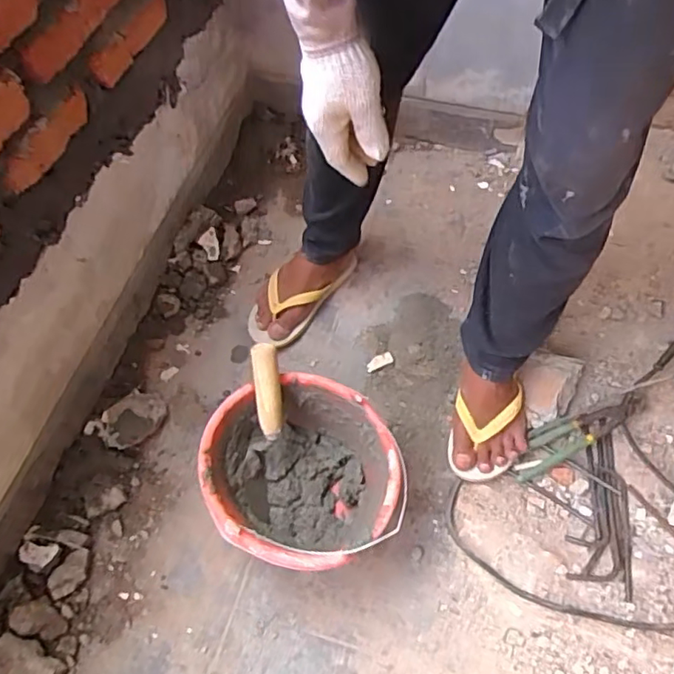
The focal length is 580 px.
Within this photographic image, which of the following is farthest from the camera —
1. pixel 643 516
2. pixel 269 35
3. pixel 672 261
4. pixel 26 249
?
pixel 269 35

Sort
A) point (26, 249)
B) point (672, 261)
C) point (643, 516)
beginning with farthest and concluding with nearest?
point (672, 261)
point (643, 516)
point (26, 249)

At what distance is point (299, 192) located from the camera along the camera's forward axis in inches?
47.57

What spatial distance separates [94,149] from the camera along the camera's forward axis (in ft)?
2.60

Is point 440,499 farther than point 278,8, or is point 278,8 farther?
point 278,8

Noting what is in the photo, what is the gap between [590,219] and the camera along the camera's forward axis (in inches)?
23.16

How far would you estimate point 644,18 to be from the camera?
0.45 m

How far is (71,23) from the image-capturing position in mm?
712

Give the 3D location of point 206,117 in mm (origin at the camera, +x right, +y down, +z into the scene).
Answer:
(-239, -401, 1062)

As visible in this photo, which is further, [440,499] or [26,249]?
[440,499]

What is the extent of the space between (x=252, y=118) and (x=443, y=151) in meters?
0.43

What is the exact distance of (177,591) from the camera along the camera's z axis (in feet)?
2.63

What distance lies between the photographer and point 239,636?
76.7 cm

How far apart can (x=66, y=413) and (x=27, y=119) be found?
413mm

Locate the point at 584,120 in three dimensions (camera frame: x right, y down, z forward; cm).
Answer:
(21.5, -18.7, 50.3)

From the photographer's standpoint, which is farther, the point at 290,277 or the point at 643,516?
the point at 290,277

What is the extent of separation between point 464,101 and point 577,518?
782 mm

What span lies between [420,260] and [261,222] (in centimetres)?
32.0

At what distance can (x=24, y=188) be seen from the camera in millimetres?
689

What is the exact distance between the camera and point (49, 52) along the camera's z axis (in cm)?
68.7

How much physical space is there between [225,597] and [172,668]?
103 millimetres

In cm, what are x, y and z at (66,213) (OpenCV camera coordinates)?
(-35.4, -16.2, 75.9)

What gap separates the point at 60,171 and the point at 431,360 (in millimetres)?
612
